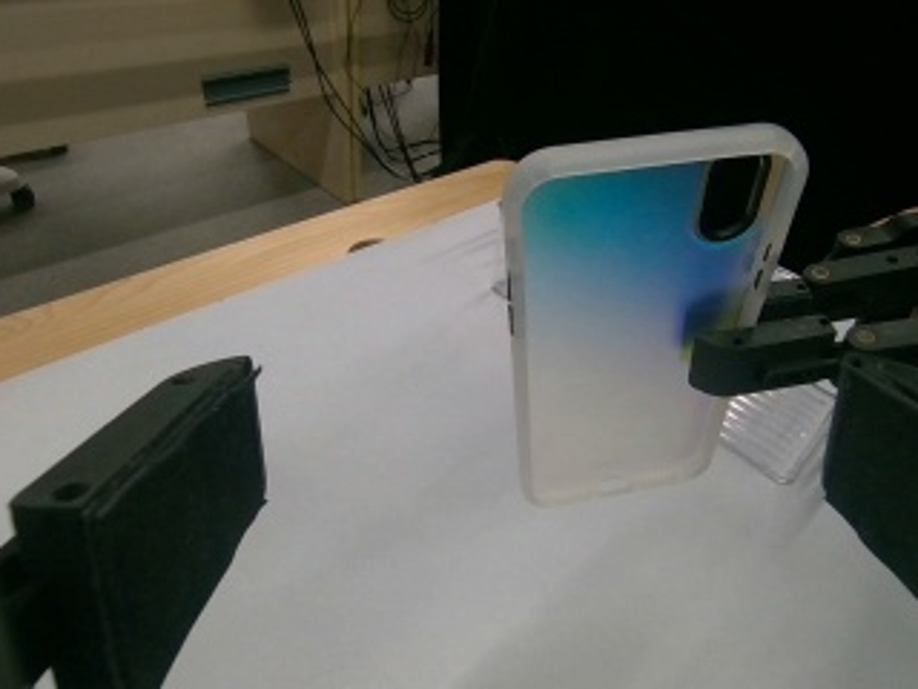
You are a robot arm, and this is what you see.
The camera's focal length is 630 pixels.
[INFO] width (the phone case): 76 millimetres
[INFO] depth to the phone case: 174 millimetres
